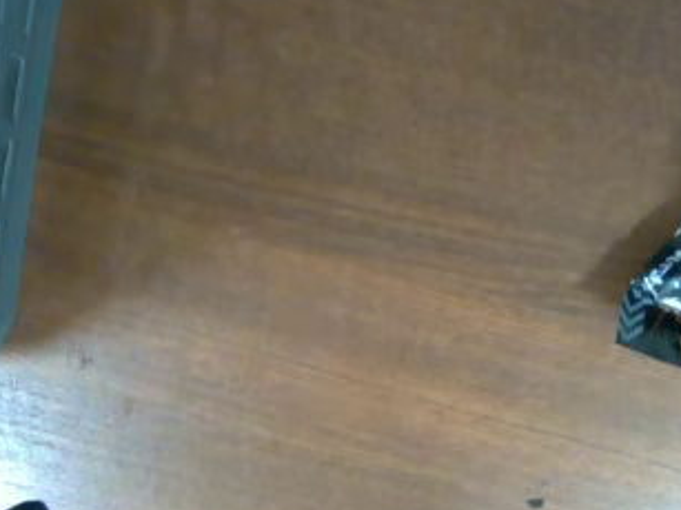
Input: What's the z-distance of point 271,406 from the camera, in inches? Return JSON.
Output: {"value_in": 14.7}
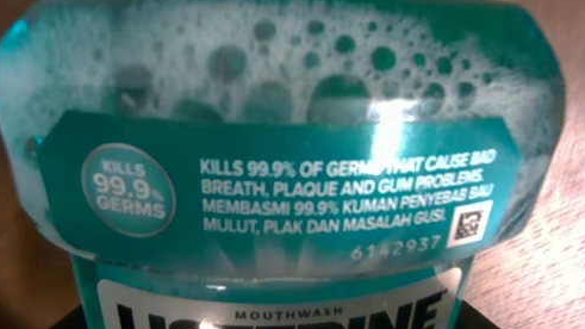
Input: What's the z-distance of point 61,299 from the camera, in inches? Return JSON.
Output: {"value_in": 5.8}
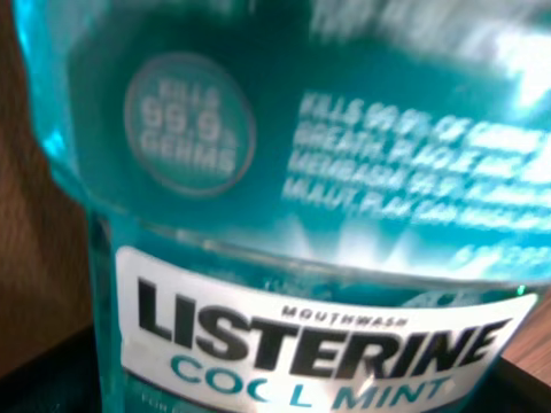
Input: What's the z-distance of point 1,17 from the camera, in inches? Return JSON.
Output: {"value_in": 2.4}
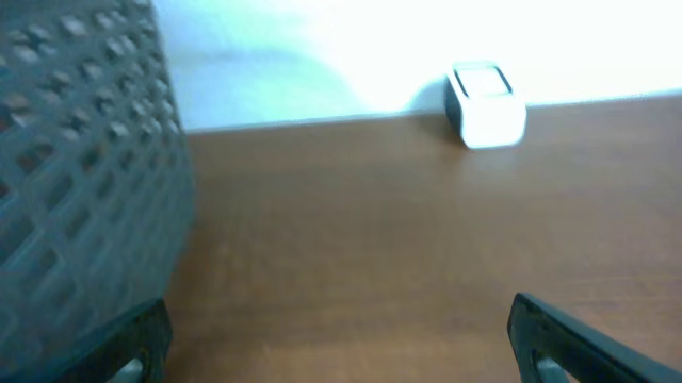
Input: What's the z-distance of point 88,170 from the camera, in inches? Return JSON.
Output: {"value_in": 8.2}
